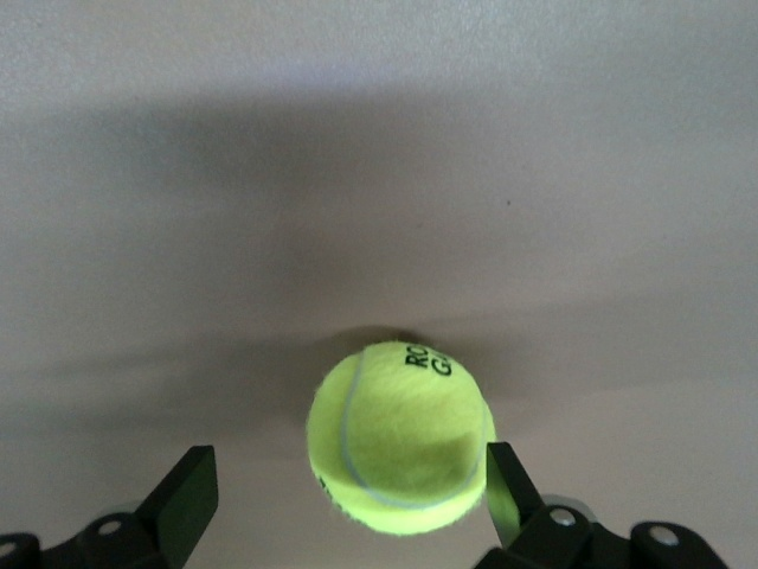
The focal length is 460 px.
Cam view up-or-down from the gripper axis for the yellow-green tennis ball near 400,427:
up
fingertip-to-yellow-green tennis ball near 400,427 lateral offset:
0.7 inches to the right
